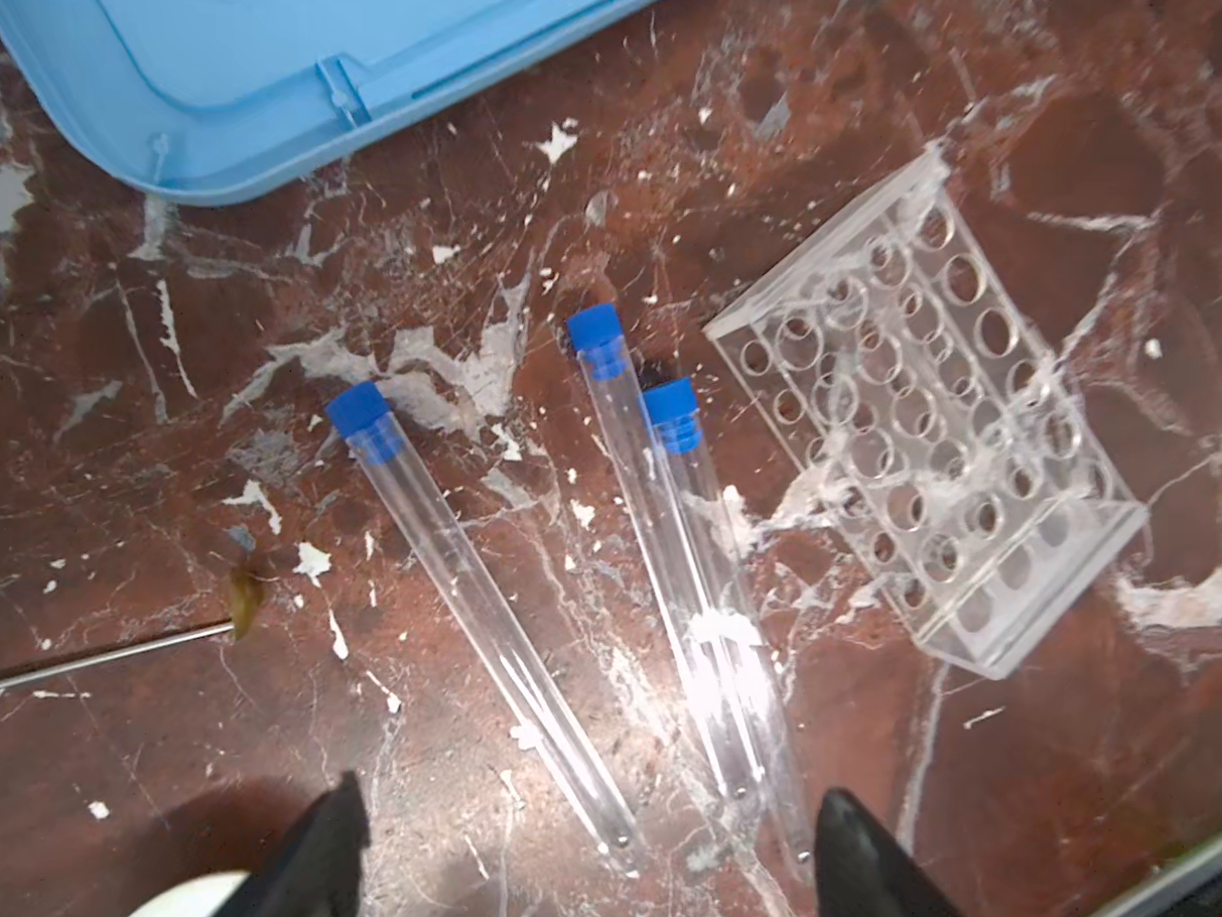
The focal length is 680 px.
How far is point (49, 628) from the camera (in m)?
0.185
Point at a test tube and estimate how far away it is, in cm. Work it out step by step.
Position in the image: (363, 418)
Opposite edges: (347, 392), (638, 868)
Size in pixels = sqrt((638 - 347)**2 + (868 - 392)**2) = 558 px
Physical size ~ 16.7 cm
Distance from the camera = focal length * physical size / size in pixels = 680 * 16.7 / 558 = 20.4 cm
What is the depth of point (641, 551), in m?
0.220
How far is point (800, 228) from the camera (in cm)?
23.4
